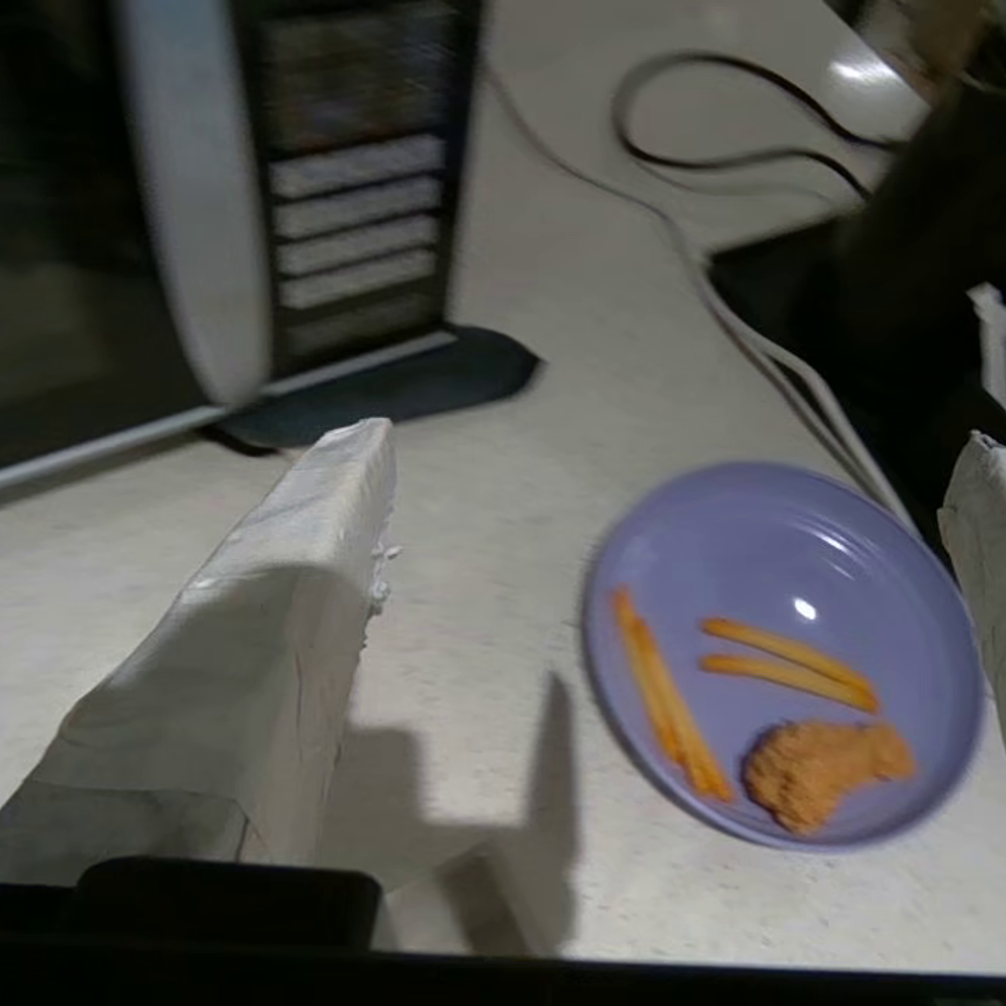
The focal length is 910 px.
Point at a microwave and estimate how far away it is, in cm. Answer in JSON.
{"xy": [76, 214], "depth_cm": 28.5}
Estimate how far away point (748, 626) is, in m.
0.434
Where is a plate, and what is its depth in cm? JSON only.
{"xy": [753, 542], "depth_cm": 45.6}
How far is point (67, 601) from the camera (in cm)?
37.3
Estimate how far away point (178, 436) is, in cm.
42.6
